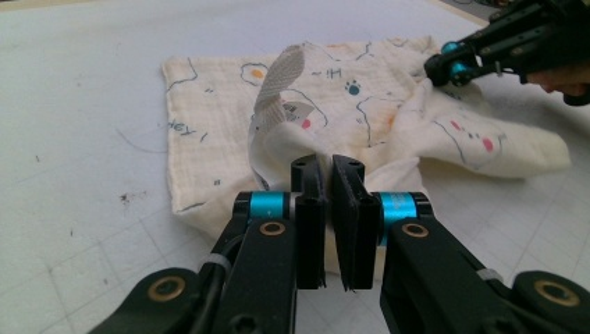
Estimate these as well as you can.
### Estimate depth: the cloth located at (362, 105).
23.4 centimetres

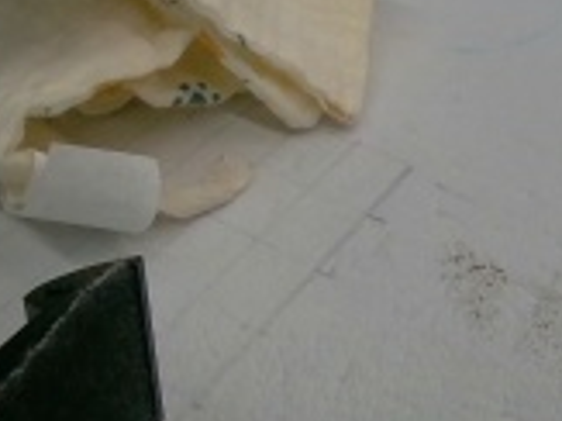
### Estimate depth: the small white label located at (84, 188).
19.4 centimetres

